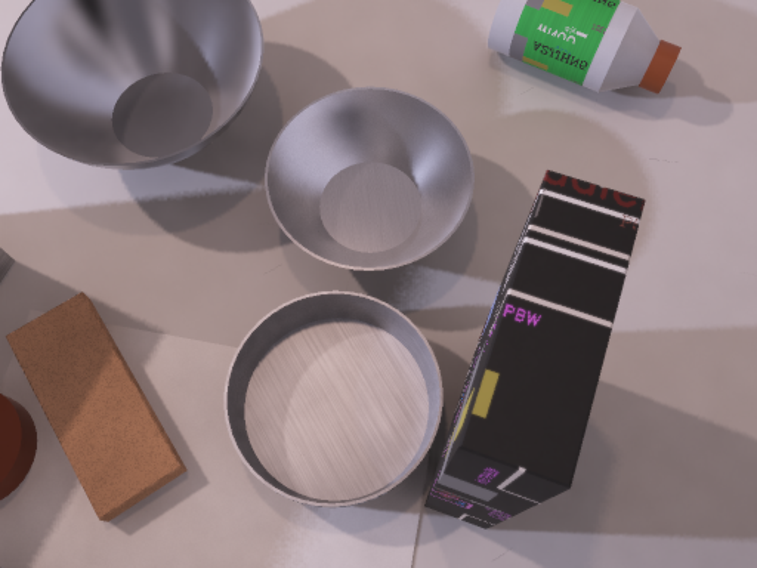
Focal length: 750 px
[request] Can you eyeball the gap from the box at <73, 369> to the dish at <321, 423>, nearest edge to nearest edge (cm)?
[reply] 3.2
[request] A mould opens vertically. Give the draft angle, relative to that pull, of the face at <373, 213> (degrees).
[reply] 90
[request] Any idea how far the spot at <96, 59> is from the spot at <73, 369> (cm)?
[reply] 20.0
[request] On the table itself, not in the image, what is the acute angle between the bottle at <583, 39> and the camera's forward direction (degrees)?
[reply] 62
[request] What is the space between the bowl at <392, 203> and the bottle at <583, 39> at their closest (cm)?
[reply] 7.6
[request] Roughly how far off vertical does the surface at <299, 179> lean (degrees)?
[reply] 36
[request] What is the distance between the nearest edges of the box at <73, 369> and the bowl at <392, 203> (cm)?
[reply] 11.3
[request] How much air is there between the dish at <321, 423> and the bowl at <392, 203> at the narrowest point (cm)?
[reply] 1.2
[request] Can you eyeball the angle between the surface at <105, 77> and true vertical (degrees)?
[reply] 40
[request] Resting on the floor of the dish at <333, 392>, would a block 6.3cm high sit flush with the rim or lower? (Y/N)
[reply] N.
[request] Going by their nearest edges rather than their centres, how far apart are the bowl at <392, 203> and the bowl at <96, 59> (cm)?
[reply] 2.4
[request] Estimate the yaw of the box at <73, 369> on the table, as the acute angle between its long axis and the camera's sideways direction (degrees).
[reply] 56
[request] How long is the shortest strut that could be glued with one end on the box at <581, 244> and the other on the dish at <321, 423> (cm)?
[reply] 0.6
